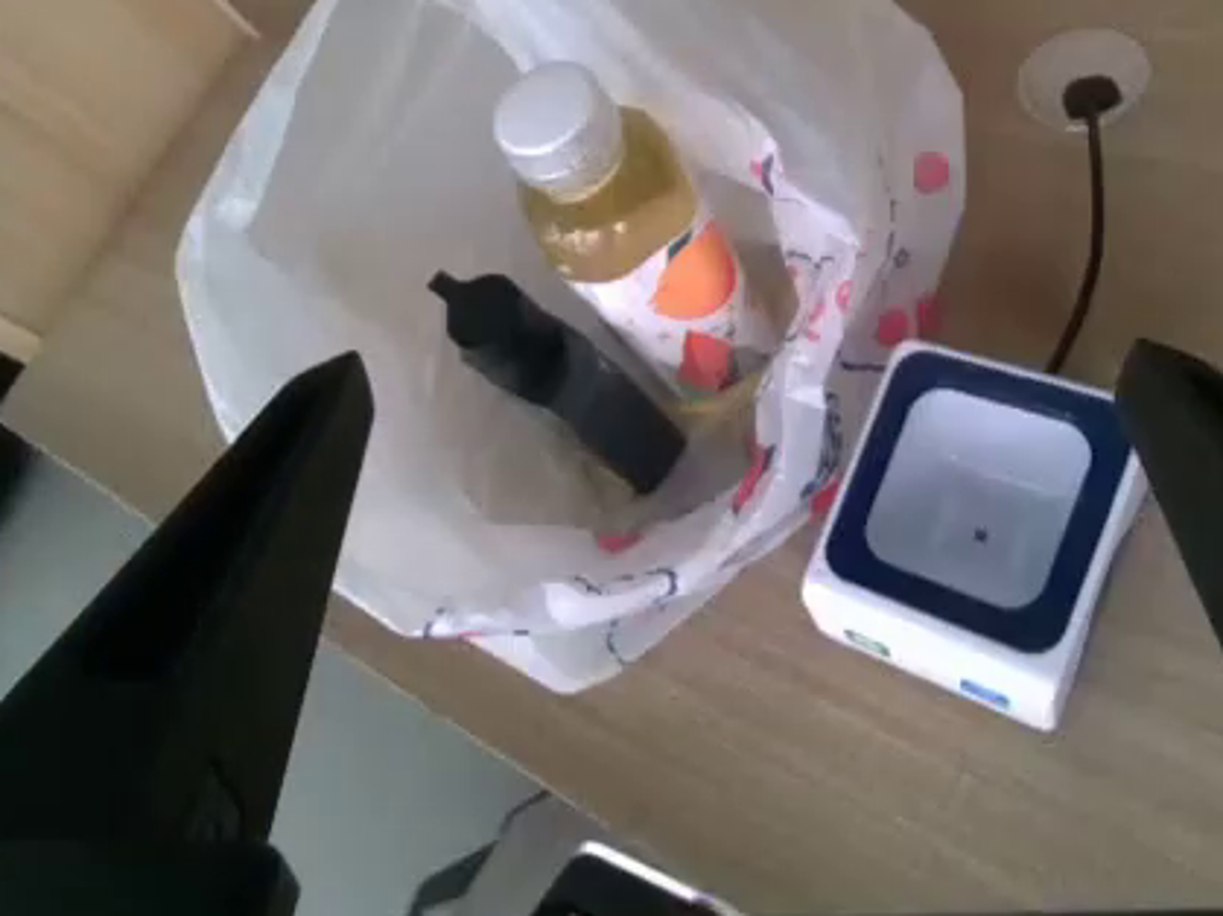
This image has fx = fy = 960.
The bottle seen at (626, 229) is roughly six centimetres across.
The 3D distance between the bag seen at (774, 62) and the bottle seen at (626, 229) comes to nine centimetres.
